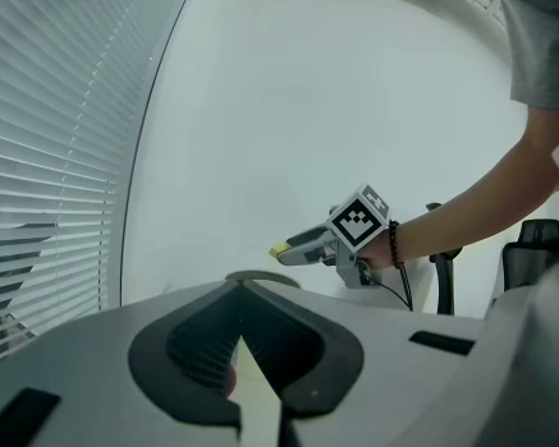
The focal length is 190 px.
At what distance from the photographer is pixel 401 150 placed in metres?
0.758

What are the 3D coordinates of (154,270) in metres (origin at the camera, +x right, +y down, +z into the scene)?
(-0.397, 0.167, 0.551)

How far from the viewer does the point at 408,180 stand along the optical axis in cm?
78.7

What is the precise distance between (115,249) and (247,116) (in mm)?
599

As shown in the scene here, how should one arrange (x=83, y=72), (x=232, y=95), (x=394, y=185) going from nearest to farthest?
1. (x=83, y=72)
2. (x=232, y=95)
3. (x=394, y=185)

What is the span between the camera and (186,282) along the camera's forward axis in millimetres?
690

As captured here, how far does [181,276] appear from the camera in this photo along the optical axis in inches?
26.84

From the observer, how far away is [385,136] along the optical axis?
73.6cm

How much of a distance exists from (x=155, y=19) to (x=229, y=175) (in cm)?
55.5

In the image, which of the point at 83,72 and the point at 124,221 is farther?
the point at 124,221

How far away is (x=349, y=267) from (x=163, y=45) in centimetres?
71.8

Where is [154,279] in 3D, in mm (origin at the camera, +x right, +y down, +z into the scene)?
(-401, 200, 557)

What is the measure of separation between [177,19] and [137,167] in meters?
0.513

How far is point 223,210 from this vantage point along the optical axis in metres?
0.669

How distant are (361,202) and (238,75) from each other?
67.2 centimetres

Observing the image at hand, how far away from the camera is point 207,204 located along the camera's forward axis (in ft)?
2.150

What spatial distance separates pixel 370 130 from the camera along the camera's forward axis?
721 mm

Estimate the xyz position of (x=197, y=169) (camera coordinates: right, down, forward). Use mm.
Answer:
(-290, -189, 624)

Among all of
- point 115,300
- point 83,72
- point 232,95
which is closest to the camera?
point 83,72

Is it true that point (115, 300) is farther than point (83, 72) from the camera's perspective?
Yes

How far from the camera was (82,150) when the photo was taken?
22.5 cm

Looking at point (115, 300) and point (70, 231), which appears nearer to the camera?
point (70, 231)

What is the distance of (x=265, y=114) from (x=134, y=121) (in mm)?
454
